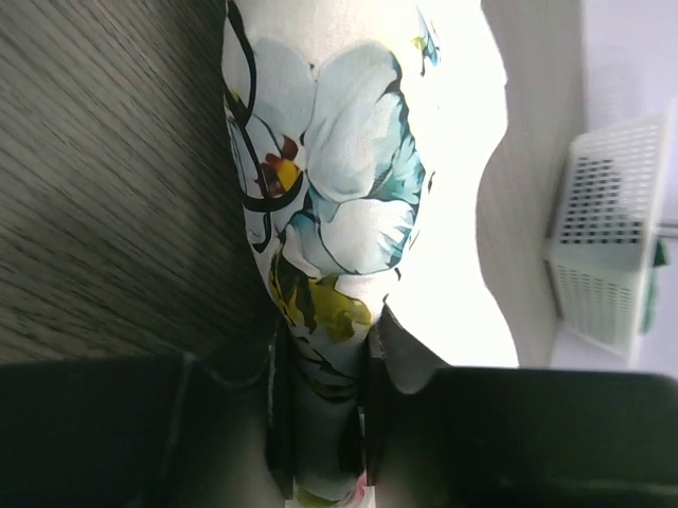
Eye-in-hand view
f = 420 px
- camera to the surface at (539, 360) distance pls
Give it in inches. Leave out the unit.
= 22.7
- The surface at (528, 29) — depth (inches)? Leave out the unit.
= 13.7
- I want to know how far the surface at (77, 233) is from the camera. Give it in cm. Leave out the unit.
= 9.7
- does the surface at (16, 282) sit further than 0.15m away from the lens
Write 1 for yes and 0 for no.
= 0
